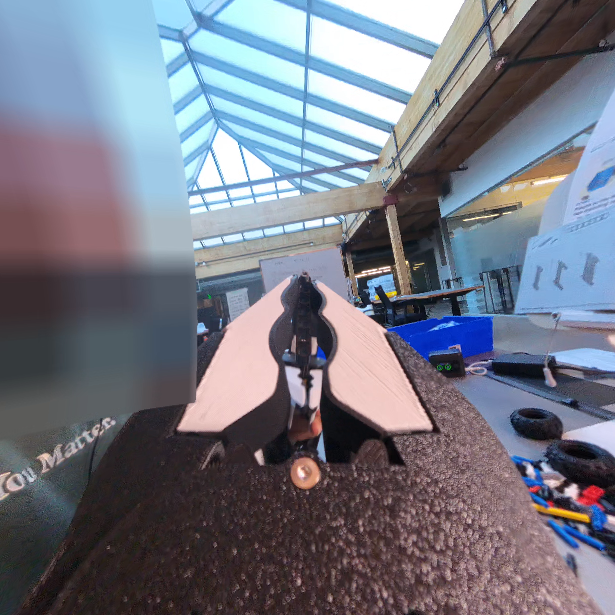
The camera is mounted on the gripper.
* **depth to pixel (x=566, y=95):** 328 cm
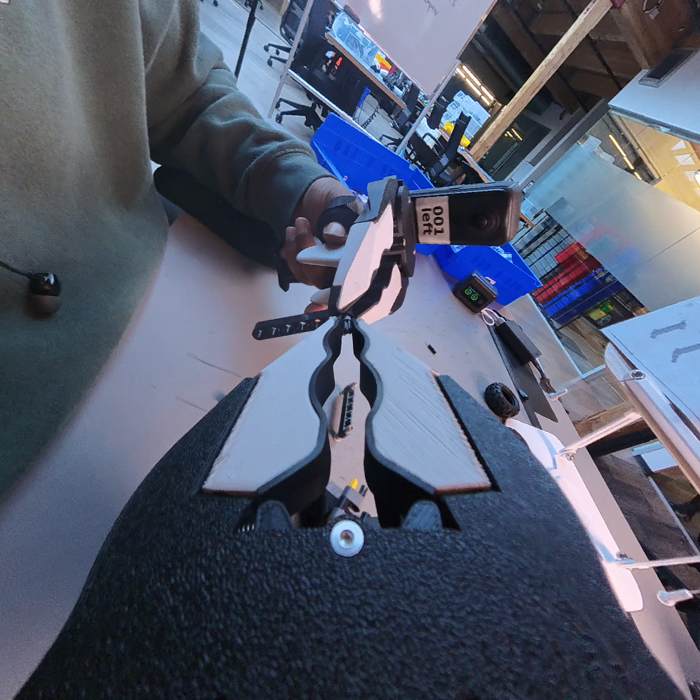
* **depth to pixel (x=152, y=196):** 26 cm
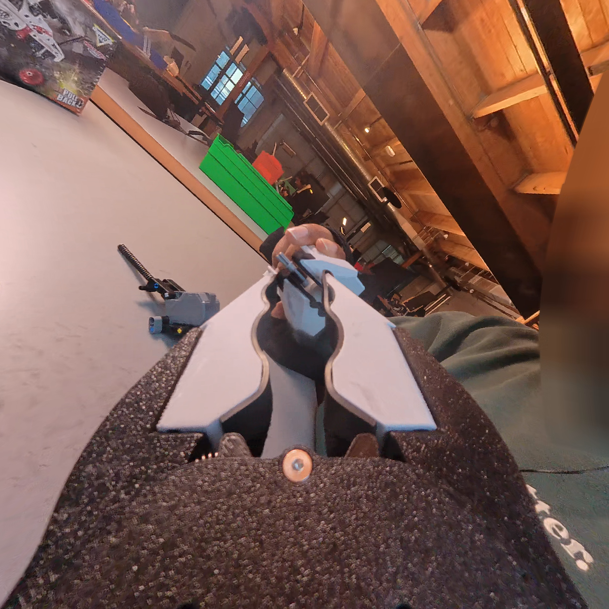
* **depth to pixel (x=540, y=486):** 19 cm
